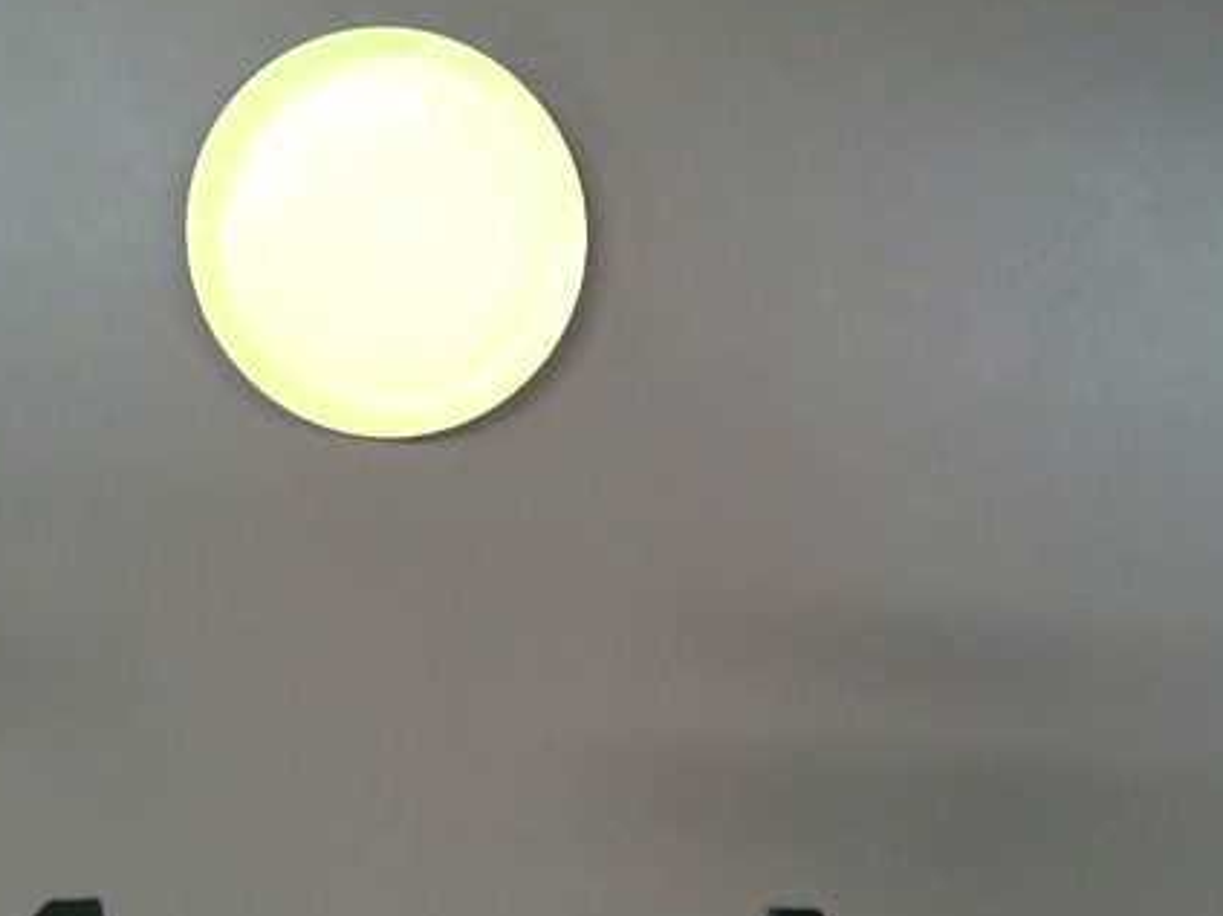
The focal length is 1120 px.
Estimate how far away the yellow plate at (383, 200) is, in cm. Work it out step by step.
True size ≈ 18.6 cm
Edge pixels: (385, 30), (385, 434)
Size in pixels = 434 − 30 = 404 px
Distance = focal length × true size ÷ size in pixels = 1120 × 18.6 ÷ 404 = 51.6 cm
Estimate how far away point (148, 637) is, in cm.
56.6
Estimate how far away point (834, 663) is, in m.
0.56
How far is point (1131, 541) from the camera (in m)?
0.55
